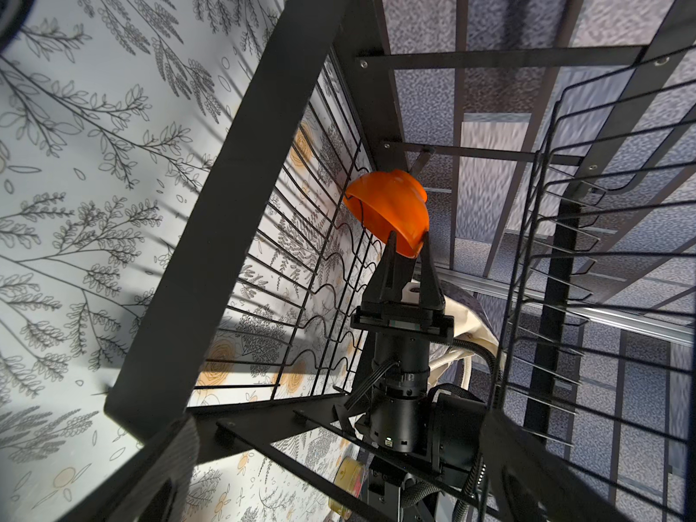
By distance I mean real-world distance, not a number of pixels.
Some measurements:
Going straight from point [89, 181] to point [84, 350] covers 80 mm.
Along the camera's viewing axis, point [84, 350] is 144 mm out.
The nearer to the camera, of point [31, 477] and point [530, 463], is point [530, 463].
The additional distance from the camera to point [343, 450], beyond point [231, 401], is 364 mm.
